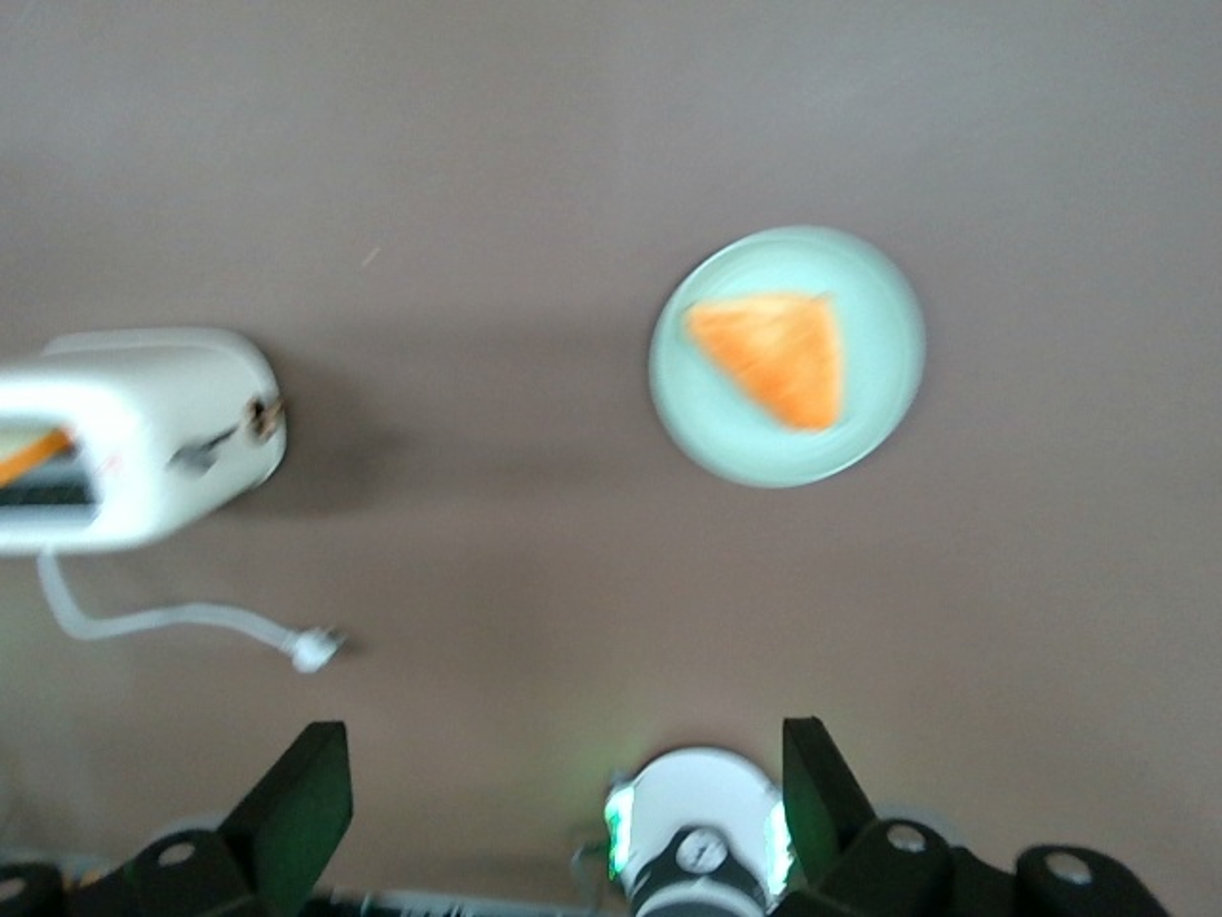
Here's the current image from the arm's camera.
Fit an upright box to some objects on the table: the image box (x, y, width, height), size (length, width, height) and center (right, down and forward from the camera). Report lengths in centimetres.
- light green plate: [649, 227, 275, 260], [21.0, 19.7, 2.1], [13.9, -7.7, 58.3] cm

